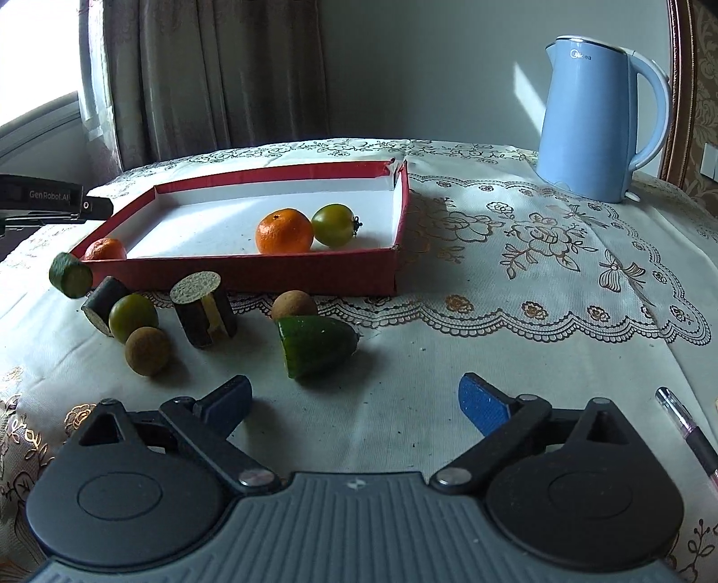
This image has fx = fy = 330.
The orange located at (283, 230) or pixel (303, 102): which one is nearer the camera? Looks like the orange located at (283, 230).
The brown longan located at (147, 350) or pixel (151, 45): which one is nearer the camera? Looks like the brown longan located at (147, 350).
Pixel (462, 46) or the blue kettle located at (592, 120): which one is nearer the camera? Looks like the blue kettle located at (592, 120).
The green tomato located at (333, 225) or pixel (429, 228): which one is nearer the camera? Looks like the green tomato located at (333, 225).
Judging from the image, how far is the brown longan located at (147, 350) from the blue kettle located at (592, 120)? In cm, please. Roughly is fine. 52 centimeters or so.
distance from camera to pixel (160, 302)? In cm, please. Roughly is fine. I'd estimate 22 centimeters.
